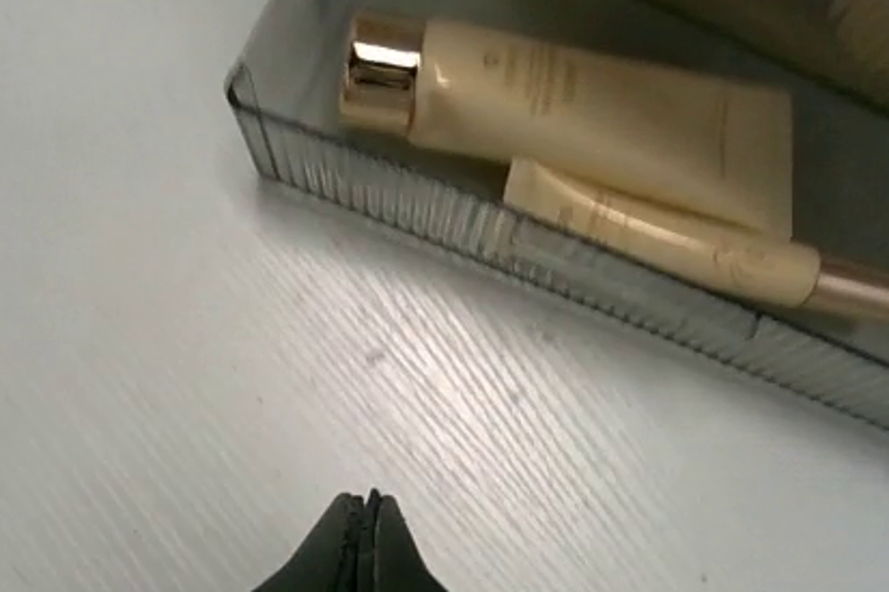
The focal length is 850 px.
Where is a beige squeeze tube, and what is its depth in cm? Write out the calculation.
Position in the image: (674, 138)
Edges: (346, 69), (791, 168)
Size in pixels = √((791 − 346)² + (168 − 69)²) = 456 px
Real size ≈ 13.8 cm
Depth = focal length × real size / size in pixels = 850 × 13.8 / 456 = 25.7 cm
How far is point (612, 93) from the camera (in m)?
0.244
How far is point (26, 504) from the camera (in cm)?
26.4
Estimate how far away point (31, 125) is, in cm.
28.1
